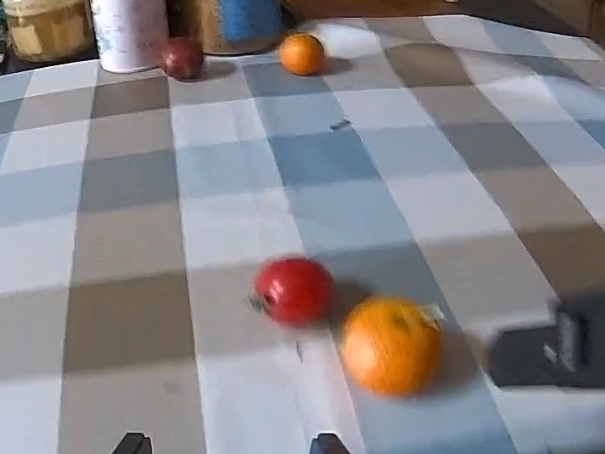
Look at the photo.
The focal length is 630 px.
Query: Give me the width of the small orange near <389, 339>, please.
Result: 4.2 centimetres
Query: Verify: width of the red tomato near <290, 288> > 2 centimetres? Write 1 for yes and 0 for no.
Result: 1
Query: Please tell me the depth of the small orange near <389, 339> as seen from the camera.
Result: 24.6 centimetres
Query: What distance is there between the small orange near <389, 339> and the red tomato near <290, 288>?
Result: 5.5 centimetres
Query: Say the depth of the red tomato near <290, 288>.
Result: 28.2 centimetres
